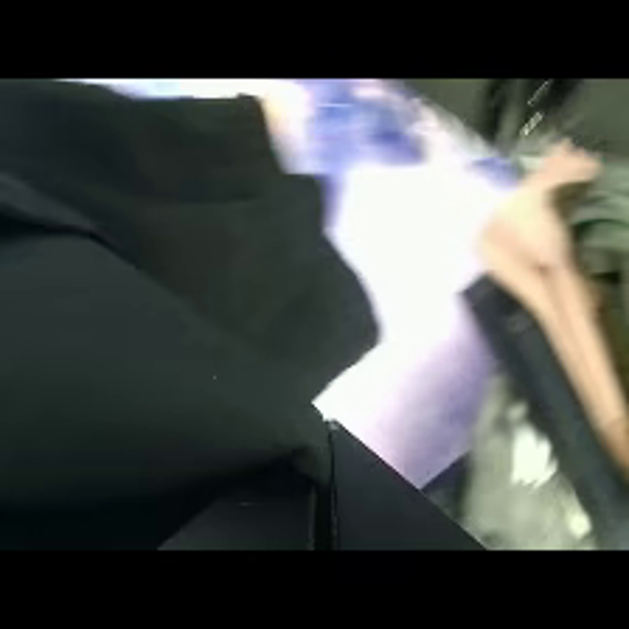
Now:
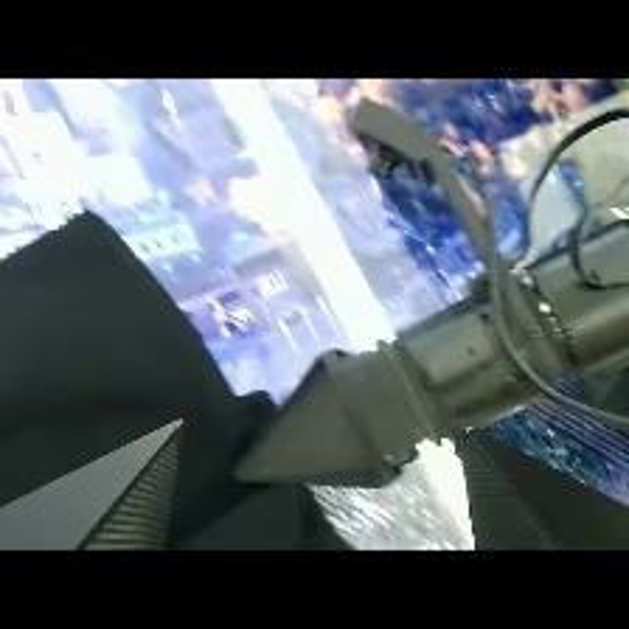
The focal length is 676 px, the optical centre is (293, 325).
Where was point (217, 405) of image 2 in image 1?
[201, 234]
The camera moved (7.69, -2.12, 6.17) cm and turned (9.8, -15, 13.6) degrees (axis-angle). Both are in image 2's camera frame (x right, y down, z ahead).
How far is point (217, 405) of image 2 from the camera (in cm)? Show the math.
Same point in image 1: (201, 234)
Lens distortion: small
Without the rotation = (201, 234) rotated by (-9.8, 15, -13.6) degrees = (373, 353)
Disparity in x = 373 - 217 = 156 px
Pixels from centre = 373 - 293 = 80 px
Depth = (focal length * move right - pixels from centre * move ahead) / disparity = (676 * 7.69 - 80 * 6.17) / 156 = (5198.44 - 493.6) / 156 = 4704.84 / 156 = 30.2 cm
